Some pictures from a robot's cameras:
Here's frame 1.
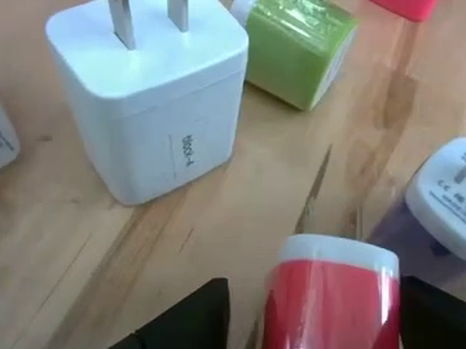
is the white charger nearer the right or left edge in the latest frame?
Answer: left
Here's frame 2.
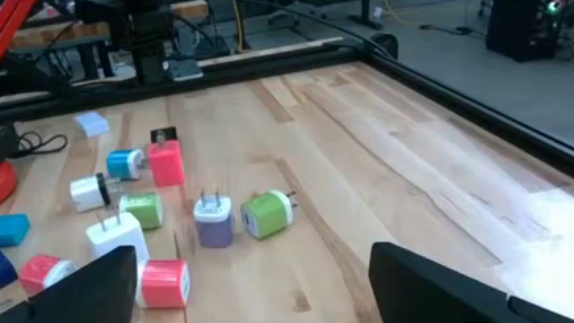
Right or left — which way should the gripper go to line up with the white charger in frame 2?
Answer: left
